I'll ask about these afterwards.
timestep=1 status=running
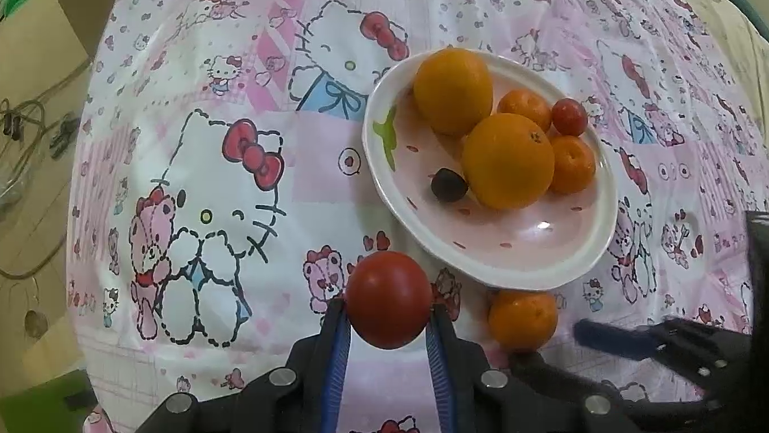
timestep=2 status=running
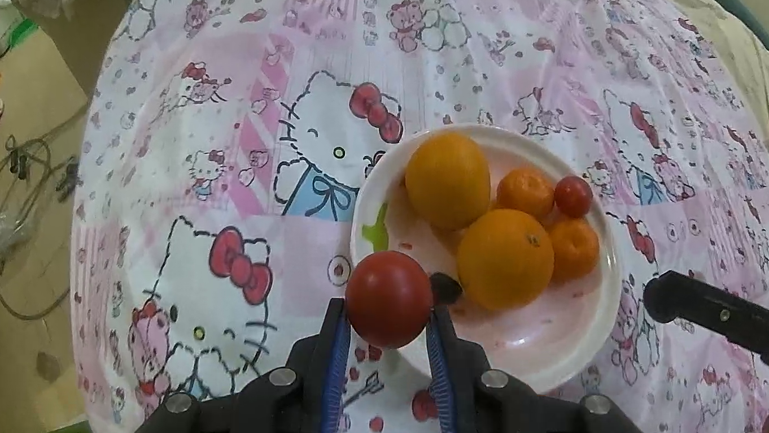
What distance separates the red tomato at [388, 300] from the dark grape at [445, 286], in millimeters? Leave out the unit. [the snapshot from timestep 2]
111
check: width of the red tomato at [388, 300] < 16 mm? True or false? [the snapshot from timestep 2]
False
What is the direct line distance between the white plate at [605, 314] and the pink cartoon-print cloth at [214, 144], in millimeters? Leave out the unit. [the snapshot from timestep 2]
295
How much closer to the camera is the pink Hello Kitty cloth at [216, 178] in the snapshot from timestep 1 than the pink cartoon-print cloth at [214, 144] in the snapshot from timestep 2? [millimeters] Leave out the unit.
33
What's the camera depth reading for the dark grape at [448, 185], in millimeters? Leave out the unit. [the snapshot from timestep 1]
215
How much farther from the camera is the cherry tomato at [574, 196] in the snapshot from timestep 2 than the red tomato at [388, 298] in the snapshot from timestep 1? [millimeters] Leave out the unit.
119
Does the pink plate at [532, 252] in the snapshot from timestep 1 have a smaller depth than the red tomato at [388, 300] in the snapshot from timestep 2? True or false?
False
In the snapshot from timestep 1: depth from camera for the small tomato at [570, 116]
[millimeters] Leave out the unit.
229
